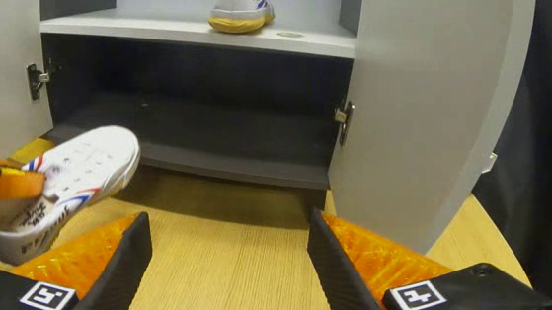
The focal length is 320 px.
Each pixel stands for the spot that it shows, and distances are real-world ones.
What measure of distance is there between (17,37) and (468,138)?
52.1 cm

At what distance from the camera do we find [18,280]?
68 millimetres

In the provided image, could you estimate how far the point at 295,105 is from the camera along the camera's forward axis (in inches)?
26.57

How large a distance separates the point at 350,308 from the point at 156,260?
1.254 ft

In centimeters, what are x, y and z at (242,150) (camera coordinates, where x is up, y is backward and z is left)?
(0.7, -48.6, 5.1)

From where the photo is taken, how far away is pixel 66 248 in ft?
0.339

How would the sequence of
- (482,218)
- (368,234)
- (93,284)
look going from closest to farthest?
(93,284)
(368,234)
(482,218)

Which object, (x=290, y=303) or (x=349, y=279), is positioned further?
(x=290, y=303)

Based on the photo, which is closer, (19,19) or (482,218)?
(19,19)

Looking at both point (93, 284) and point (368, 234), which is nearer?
point (93, 284)

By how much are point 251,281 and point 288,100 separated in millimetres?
426

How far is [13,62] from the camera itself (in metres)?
0.318

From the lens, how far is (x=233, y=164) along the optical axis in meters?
0.450

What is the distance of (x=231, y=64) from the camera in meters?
0.623

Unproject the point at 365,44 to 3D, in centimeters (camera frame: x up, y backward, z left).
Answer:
(13.2, -32.1, -10.3)

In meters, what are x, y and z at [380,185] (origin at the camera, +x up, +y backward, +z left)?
(-0.033, -0.264, -0.090)

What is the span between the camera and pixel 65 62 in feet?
1.450

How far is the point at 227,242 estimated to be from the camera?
18.52 inches

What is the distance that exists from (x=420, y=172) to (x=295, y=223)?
35.9 centimetres

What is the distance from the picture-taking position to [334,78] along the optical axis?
0.637 m

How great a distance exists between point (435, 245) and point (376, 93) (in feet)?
1.334

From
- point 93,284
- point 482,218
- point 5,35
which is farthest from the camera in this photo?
point 482,218

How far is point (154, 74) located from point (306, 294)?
1.889ft
